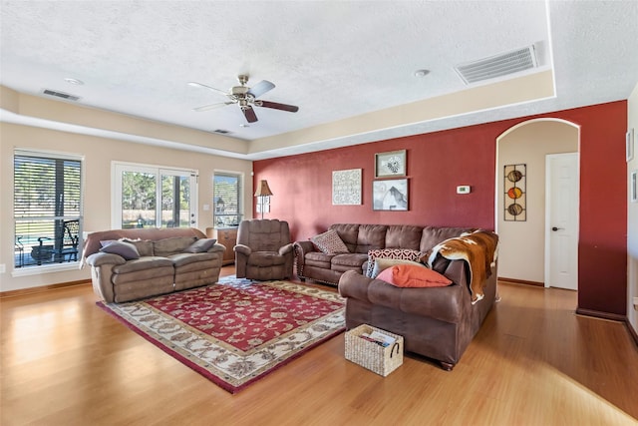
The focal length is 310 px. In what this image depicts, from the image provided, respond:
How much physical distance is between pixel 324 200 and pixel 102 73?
13.1 feet

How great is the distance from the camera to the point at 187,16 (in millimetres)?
2396

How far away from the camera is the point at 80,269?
502 centimetres

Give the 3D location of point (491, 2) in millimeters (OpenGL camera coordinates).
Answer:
(1245, 1514, -2221)

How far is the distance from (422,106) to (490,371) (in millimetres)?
3302

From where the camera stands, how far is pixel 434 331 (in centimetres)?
241

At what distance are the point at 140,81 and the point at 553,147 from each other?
5833 millimetres

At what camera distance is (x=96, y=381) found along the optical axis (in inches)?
85.9

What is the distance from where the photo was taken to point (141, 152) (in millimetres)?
5672

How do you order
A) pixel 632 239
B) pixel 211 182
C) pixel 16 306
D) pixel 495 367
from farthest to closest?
1. pixel 211 182
2. pixel 16 306
3. pixel 632 239
4. pixel 495 367

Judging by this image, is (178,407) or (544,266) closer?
(178,407)

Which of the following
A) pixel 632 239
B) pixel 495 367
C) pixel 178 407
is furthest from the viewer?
pixel 632 239

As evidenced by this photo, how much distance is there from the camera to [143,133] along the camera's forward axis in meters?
5.18

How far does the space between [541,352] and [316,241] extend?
3394 mm

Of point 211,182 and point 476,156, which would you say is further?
point 211,182

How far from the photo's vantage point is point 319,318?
341cm

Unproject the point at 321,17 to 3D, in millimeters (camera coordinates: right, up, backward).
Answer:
(19, 1522, -2402)

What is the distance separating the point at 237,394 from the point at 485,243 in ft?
8.51

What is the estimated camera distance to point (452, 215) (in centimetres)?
465

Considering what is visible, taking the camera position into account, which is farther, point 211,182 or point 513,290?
point 211,182

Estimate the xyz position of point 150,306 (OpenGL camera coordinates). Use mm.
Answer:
(-2063, -1144, -3766)

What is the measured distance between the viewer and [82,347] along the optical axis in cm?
271

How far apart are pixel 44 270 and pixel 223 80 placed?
4.01 metres
